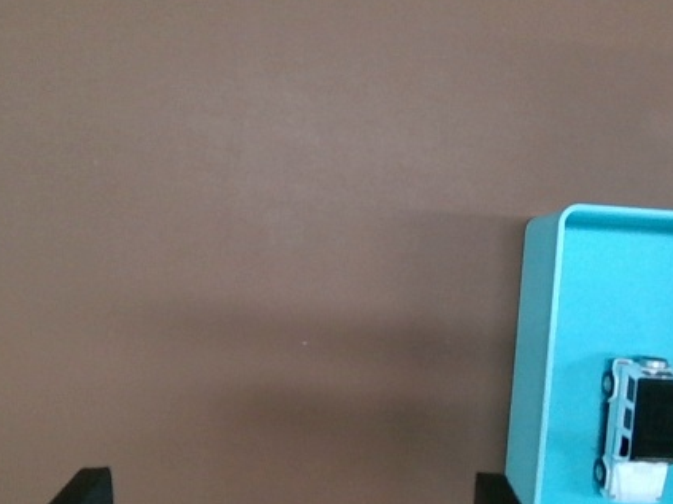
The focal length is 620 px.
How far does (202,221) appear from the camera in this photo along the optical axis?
1.745ft

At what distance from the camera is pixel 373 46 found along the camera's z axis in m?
0.528

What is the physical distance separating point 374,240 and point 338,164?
2.87 inches

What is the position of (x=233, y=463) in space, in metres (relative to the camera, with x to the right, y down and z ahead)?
(-0.092, 0.188, 0.543)

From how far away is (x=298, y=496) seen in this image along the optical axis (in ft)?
1.790

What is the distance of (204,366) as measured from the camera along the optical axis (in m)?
0.538

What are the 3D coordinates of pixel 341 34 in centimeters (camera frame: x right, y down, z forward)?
(0.4, -18.5, 52.7)

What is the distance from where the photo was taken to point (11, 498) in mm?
540

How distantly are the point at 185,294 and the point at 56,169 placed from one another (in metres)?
0.153

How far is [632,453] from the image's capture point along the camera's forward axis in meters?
0.499

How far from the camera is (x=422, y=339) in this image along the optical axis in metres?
0.541

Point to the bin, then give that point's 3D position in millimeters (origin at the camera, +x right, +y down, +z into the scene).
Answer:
[543, 342], at (155, 68, 460)

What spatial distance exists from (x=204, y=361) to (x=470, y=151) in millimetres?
295

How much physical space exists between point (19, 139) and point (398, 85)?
326 mm

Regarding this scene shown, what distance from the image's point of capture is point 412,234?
537mm
